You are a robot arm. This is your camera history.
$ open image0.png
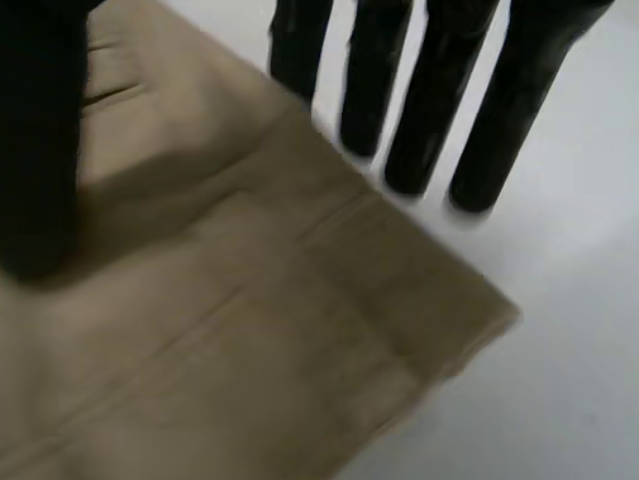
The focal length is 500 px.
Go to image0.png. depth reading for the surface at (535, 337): 18.3 centimeters
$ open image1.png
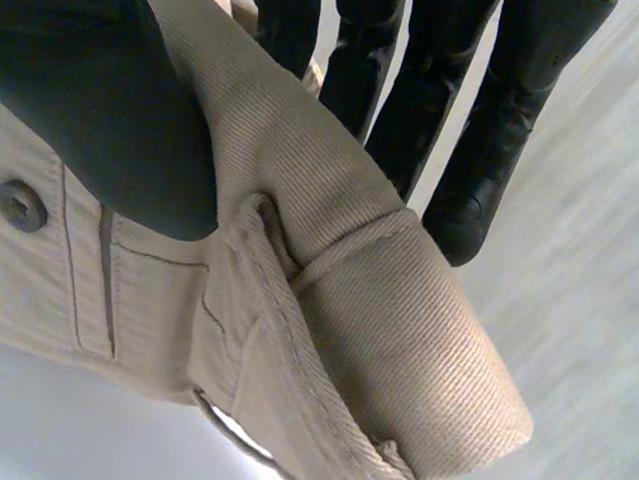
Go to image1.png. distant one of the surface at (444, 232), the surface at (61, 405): the surface at (61, 405)
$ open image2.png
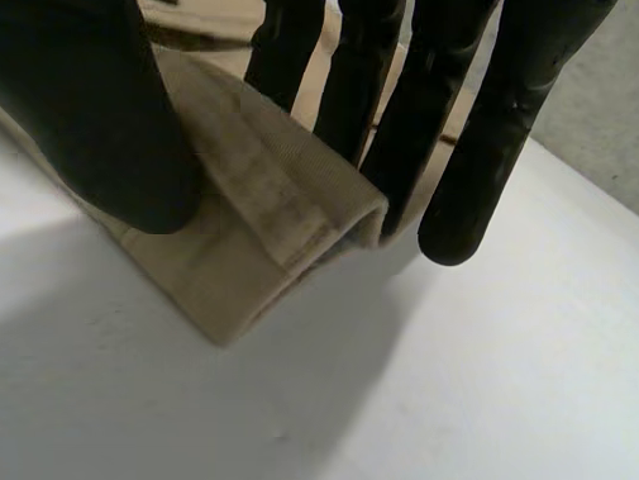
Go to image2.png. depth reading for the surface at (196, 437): 10.2 centimeters
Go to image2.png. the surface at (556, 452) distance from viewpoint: 15.8 centimeters
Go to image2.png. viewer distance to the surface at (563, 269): 29.0 centimeters
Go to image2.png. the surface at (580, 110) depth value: 55.3 centimeters
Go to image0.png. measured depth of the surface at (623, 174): 26.8 centimeters
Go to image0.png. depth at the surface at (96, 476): 11.4 centimeters
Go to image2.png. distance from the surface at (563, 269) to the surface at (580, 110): 33.8 centimeters
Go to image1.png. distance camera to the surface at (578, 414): 52.7 centimeters
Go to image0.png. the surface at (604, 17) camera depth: 43.1 centimeters
